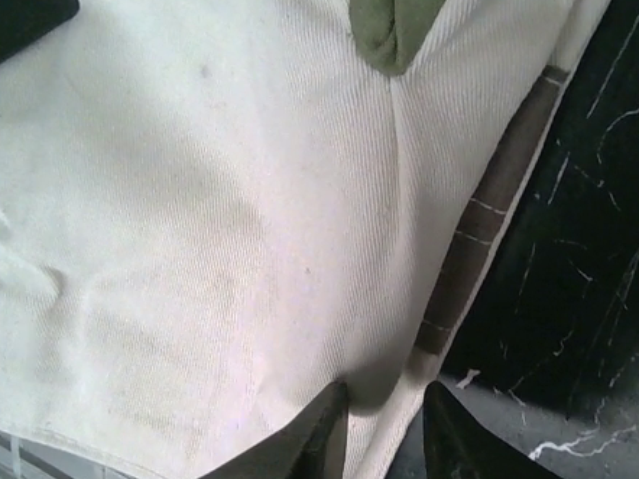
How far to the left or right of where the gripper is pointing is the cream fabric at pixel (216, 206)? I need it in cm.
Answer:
About 4.4 cm left, I think.
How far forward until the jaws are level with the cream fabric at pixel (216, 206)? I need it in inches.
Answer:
1.3 in forward.
